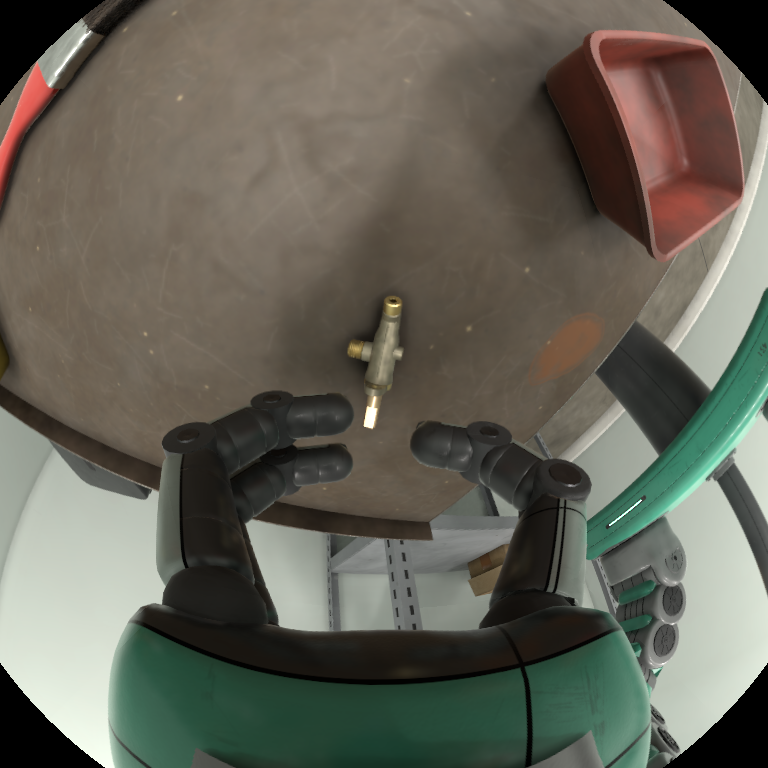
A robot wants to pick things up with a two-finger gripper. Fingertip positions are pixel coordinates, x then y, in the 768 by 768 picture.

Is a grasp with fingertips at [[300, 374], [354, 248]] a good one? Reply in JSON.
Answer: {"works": false, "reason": "misses"}

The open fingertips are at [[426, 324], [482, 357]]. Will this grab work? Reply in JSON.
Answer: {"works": false, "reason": "misses"}

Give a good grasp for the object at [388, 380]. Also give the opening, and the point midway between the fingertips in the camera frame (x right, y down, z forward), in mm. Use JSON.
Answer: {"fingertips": [[342, 385], [436, 319]], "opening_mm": 63, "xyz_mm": [2, -16, 150]}

